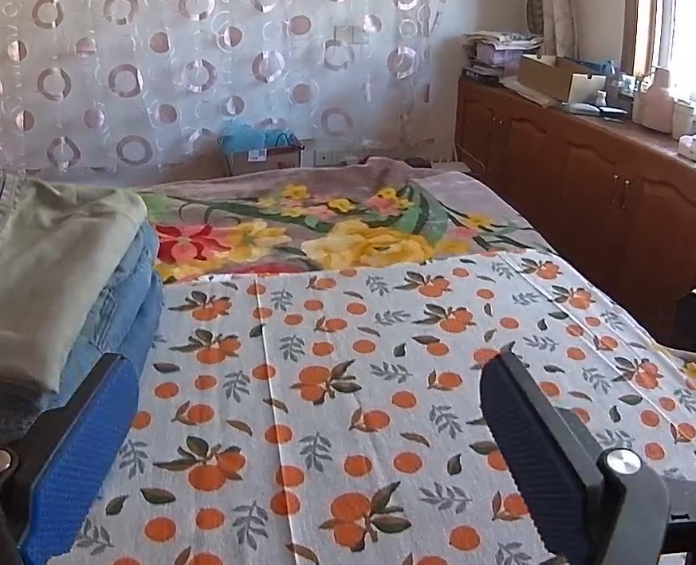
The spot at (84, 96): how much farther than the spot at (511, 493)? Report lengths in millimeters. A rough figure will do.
1471 mm.

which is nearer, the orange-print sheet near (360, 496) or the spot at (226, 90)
The orange-print sheet near (360, 496).

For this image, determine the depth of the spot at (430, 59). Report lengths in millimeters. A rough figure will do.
2176 mm.

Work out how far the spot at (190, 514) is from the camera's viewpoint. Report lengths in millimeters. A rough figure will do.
296 mm.

